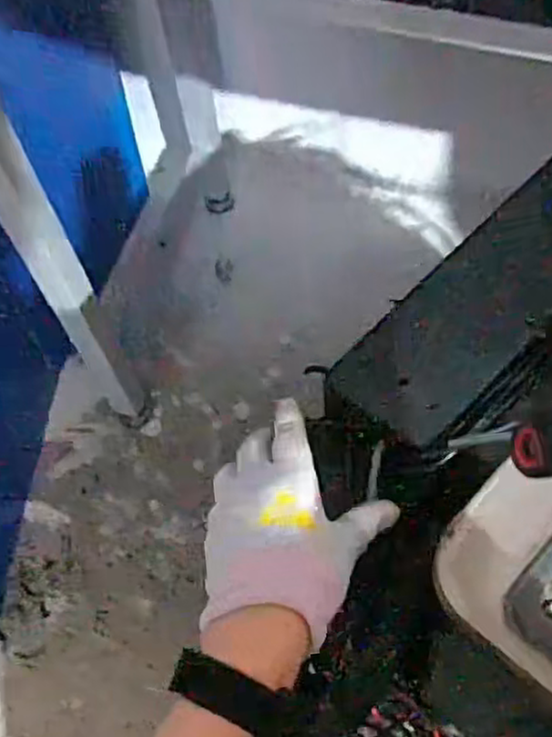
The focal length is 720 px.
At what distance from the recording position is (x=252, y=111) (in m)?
1.327

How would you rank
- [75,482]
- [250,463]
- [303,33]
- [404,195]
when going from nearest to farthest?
1. [250,463]
2. [75,482]
3. [303,33]
4. [404,195]

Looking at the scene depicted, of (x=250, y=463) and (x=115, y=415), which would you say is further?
(x=115, y=415)

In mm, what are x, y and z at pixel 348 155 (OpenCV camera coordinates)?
(133, -362, 1352)

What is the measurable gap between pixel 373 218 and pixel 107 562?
81.7 centimetres

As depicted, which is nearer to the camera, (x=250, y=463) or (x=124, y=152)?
(x=250, y=463)

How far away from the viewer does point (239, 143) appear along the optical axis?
53.12 inches

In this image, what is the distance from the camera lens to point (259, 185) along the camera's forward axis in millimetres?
1394

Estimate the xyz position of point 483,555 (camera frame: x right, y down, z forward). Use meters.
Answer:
(0.114, 0.102, 0.375)

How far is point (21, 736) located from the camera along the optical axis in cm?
91.1

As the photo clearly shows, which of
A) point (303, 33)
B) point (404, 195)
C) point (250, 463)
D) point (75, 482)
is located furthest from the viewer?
point (404, 195)

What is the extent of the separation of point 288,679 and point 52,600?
76.4cm

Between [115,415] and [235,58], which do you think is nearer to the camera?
[115,415]

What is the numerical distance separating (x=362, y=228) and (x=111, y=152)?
18.47 inches

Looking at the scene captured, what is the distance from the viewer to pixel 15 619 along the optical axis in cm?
98.2

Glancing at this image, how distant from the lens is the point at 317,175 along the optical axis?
4.612 ft

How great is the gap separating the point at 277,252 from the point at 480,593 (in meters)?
1.163

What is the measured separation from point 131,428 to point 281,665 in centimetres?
83.8

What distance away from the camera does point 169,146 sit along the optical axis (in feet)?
4.662

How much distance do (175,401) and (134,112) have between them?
53.1 centimetres

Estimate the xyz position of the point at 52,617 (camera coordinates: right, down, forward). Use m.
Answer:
(-0.310, 0.347, 0.991)

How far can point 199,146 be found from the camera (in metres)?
1.241

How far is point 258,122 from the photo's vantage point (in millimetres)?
1336
